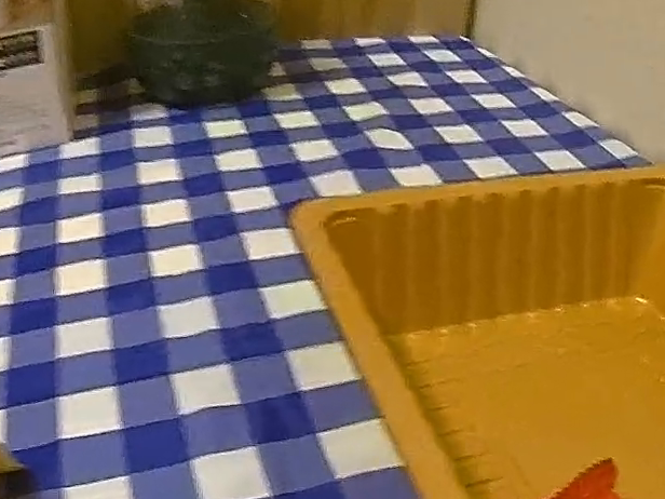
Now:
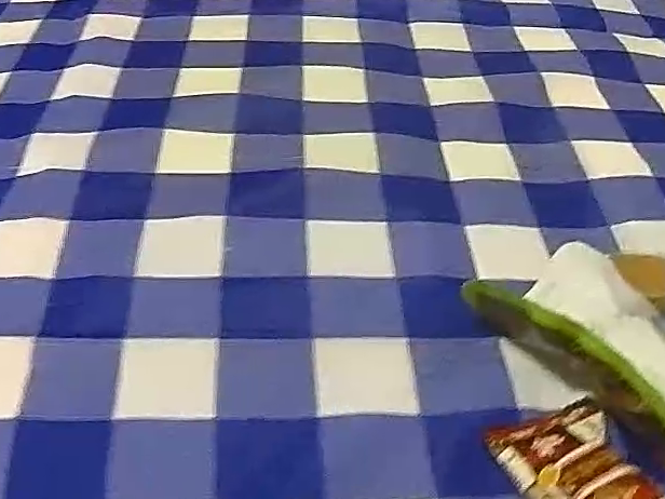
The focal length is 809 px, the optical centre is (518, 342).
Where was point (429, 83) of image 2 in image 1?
out of view
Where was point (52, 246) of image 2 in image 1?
out of view
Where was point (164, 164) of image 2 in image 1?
out of view
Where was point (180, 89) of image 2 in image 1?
out of view
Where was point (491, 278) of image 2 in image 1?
out of view
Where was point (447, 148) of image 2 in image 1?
out of view
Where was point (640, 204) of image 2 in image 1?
out of view
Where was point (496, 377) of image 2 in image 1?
out of view
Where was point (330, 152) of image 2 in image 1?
out of view
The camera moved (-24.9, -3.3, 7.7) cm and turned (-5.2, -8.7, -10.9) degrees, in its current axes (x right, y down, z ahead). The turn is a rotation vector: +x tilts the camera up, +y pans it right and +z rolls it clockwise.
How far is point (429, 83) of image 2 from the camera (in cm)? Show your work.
Match in image 1: out of view, so can't triangulate
Depth ≈ 33.9 cm
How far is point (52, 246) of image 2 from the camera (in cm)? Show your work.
Match in image 1: out of view, so can't triangulate
Depth ≈ 22.4 cm
